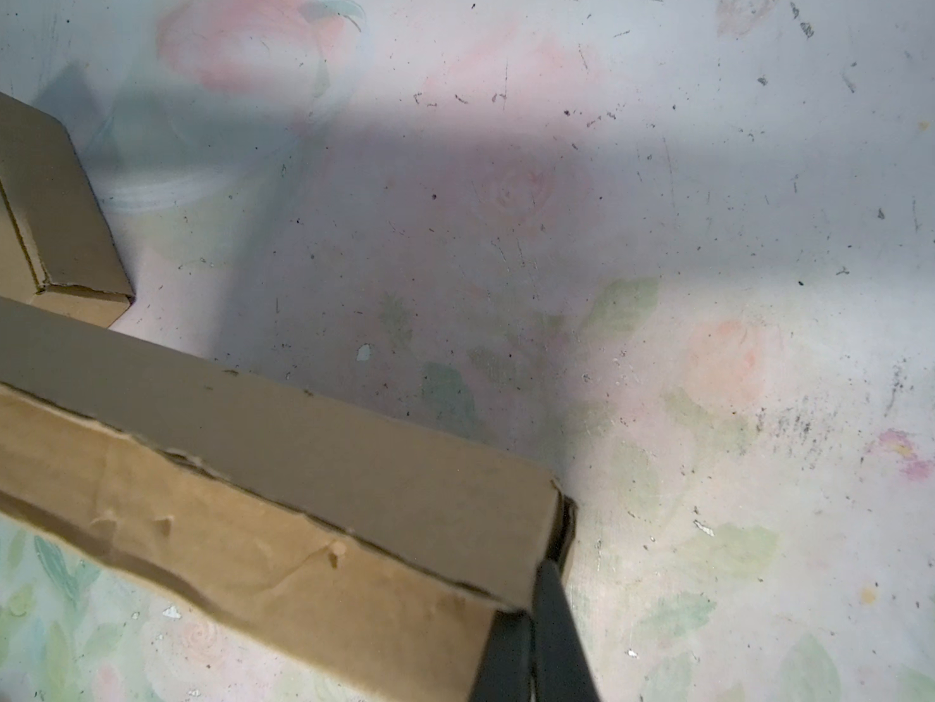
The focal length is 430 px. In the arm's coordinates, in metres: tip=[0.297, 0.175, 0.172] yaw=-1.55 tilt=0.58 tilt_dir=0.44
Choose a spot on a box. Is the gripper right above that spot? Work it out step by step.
Box: pixel (50, 247)
Where the gripper would land: (593, 448)
Gap right in the image ≈ -0.358 m
Gap up in the image ≈ 0.121 m
Image right, in the arm's axes = (cos(yaw), sin(yaw)) = (cos(-1.55), sin(-1.55)) = (0.021, -1.000)
Image up, in the arm's axes = (-sin(yaw), cos(yaw)) = (1.000, 0.021)
Move = gap right × image right + gap up × image up = -0.358 × (0.021, -1.000) + 0.121 × (1.000, 0.021) = (0.113, 0.361) m
Target = tip + move = (0.297, 0.175) + (0.113, 0.361) = (0.410, 0.536) m
Distance to move = √(0.113² + 0.361²) = 0.378 m
Lined up (within 0.02 m)? 0.378 ≥ 0.02, so no
